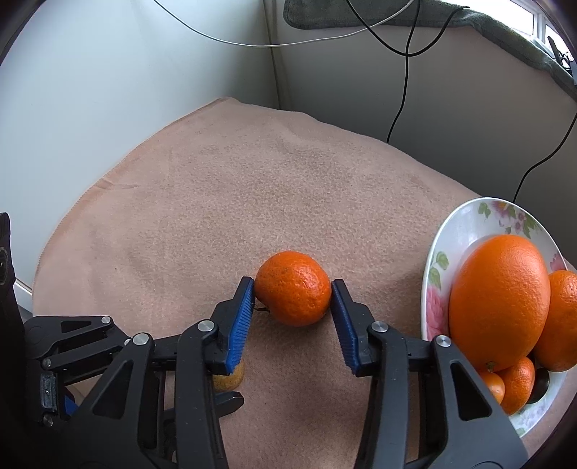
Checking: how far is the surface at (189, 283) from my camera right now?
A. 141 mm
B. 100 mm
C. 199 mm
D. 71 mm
A
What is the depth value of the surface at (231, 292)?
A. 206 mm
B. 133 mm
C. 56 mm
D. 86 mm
B
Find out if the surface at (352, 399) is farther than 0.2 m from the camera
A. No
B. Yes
A
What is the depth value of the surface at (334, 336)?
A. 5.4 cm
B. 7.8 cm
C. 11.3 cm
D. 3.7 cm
C
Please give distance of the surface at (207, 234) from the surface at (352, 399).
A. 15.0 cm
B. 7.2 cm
A
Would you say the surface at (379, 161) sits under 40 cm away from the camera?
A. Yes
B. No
A
